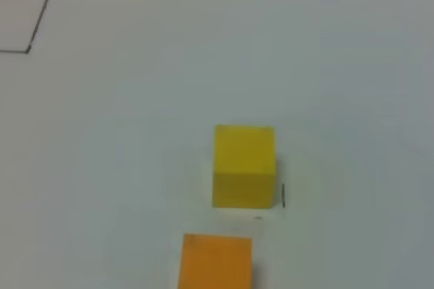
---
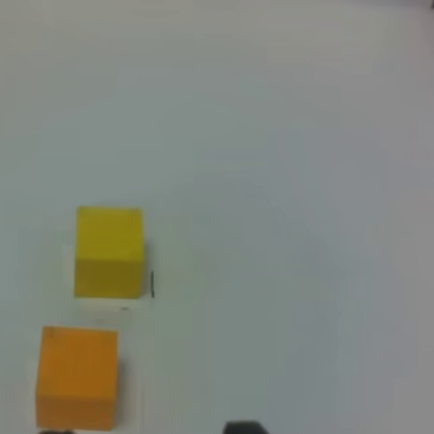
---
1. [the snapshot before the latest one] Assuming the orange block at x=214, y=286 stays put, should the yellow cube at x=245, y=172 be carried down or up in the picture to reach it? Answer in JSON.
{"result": "down"}
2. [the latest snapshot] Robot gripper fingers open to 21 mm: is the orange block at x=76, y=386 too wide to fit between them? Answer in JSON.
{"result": true}
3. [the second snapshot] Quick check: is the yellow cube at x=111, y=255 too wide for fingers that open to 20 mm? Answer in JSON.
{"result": true}
